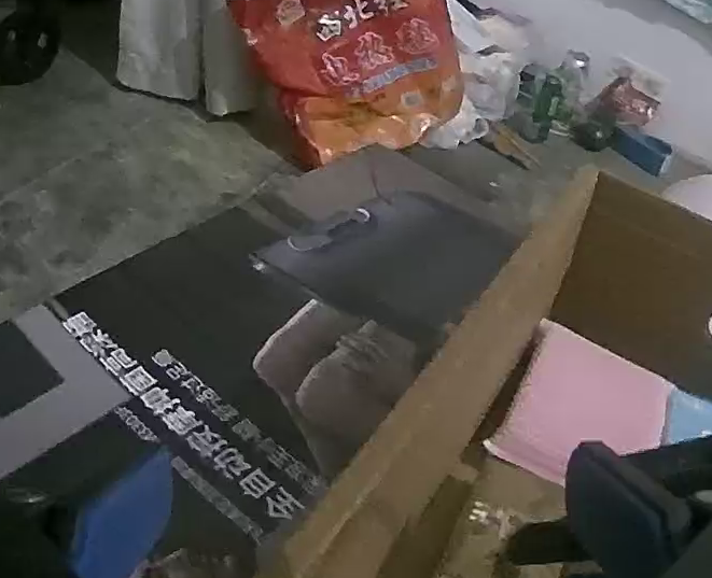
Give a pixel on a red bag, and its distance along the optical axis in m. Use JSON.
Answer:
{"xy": [349, 51], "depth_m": 1.429}

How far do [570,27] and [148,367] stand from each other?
160.8 cm

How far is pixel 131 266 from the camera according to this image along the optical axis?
0.55 meters

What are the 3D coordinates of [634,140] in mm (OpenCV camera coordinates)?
(633, -335, 1730)

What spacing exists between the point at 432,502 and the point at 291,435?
4.68 inches

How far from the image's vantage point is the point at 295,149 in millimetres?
1476

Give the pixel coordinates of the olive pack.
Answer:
[491, 573]

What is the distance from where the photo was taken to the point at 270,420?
0.47 meters

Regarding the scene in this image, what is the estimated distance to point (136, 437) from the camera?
1.441ft

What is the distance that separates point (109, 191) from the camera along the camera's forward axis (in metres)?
1.31

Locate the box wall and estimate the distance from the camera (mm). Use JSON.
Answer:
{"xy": [448, 383], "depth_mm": 296}

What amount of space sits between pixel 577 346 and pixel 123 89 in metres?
1.36

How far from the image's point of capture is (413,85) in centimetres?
150.2

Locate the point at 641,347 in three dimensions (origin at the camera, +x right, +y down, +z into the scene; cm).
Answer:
(17.2, 3.6, 46.4)

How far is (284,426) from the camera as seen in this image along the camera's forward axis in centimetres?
46.5

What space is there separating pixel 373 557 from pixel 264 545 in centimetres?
11.3

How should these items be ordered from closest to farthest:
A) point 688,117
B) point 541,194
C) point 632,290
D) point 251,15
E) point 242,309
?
point 632,290
point 242,309
point 251,15
point 541,194
point 688,117

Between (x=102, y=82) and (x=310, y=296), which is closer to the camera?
(x=310, y=296)

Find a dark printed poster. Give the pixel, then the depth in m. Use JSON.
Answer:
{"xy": [200, 375], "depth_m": 0.486}

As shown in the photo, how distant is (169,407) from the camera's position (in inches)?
18.19

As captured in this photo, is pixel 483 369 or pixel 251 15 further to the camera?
pixel 251 15
